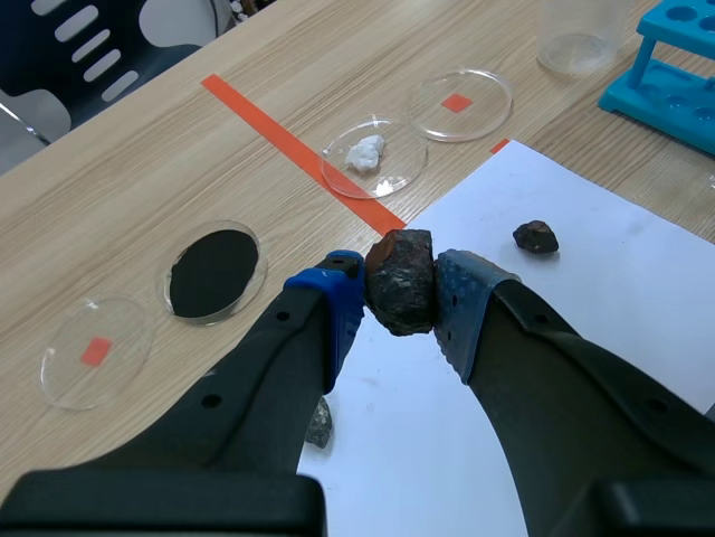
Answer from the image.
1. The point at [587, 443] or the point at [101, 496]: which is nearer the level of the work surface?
The point at [587, 443].
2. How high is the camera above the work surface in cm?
26.7 cm.
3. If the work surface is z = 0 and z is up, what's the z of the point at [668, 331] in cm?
0.0 cm.
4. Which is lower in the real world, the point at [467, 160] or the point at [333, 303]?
The point at [467, 160].
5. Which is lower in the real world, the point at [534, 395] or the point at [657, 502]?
The point at [534, 395].
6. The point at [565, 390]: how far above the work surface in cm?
17.8 cm.
